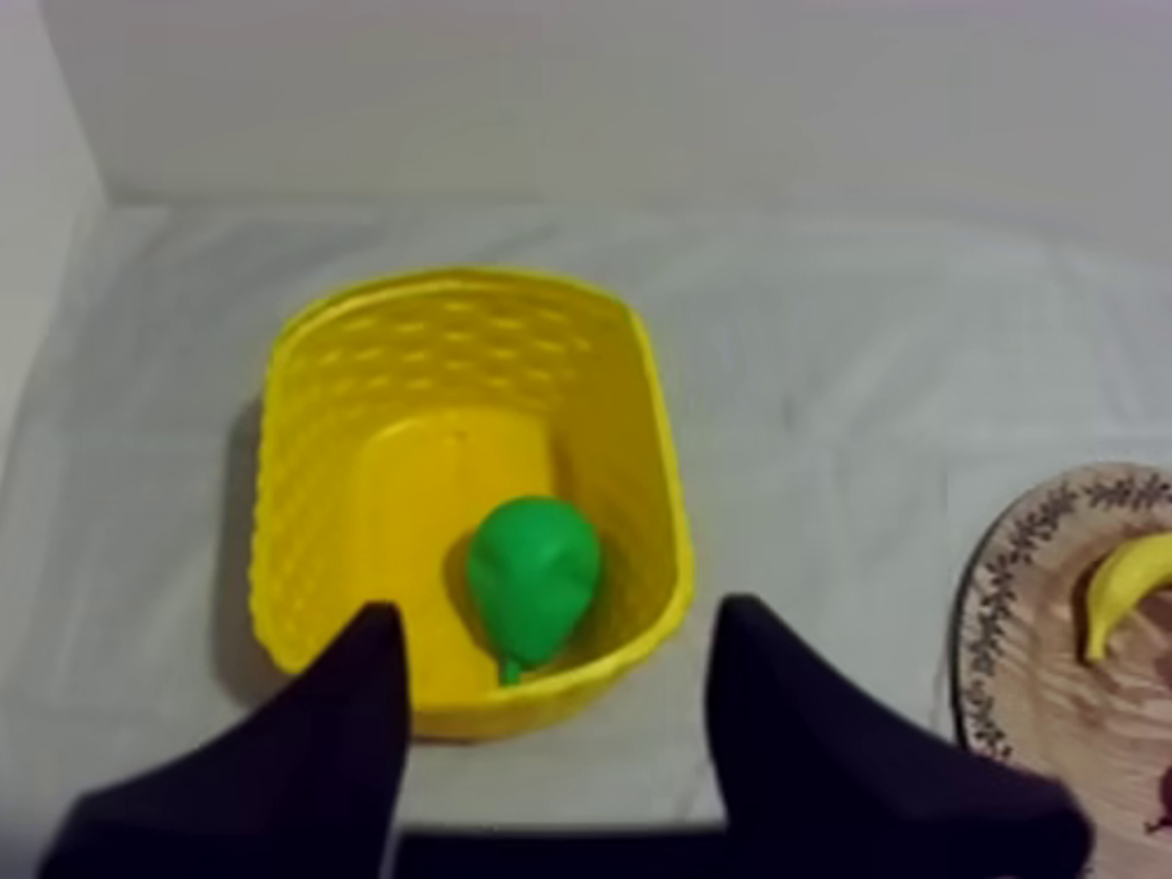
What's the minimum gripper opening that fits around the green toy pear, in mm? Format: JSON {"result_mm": 71}
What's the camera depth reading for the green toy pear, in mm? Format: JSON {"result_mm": 446}
